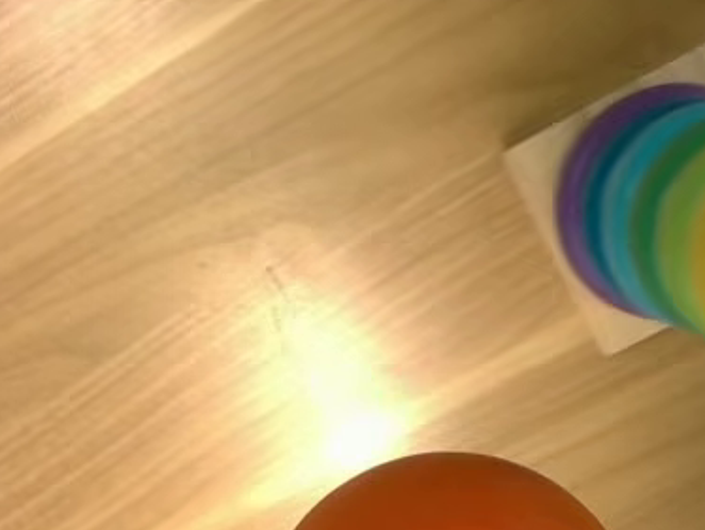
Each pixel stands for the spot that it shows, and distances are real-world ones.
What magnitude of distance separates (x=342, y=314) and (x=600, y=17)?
14.5cm

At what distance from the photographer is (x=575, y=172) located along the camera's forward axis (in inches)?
9.24

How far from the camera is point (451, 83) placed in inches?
10.69

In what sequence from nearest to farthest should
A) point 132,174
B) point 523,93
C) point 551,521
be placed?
point 551,521 < point 523,93 < point 132,174

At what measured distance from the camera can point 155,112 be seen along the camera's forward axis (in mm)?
285

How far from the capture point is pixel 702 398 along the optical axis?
11.09 inches

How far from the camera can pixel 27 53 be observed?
0.287 metres

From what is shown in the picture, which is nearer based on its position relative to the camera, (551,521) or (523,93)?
(551,521)

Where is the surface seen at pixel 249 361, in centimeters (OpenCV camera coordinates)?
(-4.0, 3.9, 30.0)

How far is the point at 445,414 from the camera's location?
29.5 cm

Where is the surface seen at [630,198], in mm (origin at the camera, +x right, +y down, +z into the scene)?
(73, -18, 190)

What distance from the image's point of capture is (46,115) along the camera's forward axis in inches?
11.41

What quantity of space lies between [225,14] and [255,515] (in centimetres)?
19.8

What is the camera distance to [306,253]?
0.289 meters

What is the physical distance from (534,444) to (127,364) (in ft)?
0.551

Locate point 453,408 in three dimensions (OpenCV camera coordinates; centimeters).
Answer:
(4.1, 5.8, 29.4)

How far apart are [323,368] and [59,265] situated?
109 mm

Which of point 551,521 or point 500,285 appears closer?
point 551,521

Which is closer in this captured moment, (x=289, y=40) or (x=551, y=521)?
(x=551, y=521)

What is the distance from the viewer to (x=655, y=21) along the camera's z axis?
0.259m

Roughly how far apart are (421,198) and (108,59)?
0.404 ft

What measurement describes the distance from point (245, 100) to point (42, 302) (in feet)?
0.374

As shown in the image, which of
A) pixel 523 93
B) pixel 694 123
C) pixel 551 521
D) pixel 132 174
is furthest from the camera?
pixel 132 174
